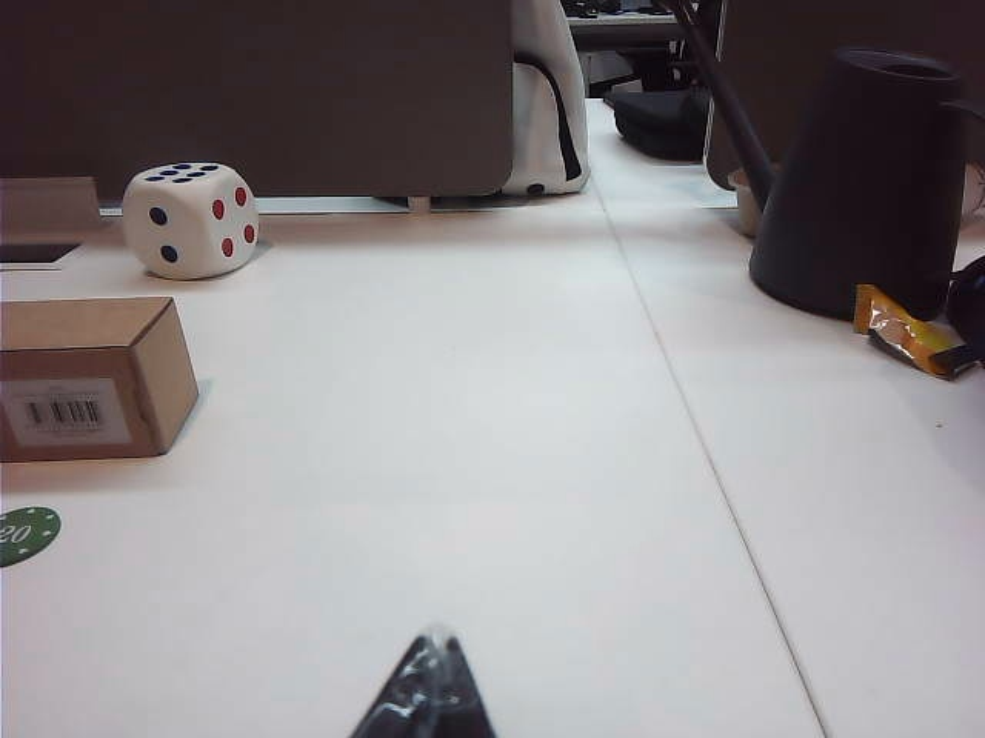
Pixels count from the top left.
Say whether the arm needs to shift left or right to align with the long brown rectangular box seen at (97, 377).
Should be left.
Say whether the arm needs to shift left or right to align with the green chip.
Should be left.
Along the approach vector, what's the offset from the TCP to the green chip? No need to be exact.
7 in more.
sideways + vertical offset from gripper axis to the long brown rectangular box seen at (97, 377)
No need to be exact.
It's 8 in left and 4 in down in the gripper's frame.
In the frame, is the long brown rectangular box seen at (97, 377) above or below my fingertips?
The long brown rectangular box seen at (97, 377) appears above the fingertips in the frame.
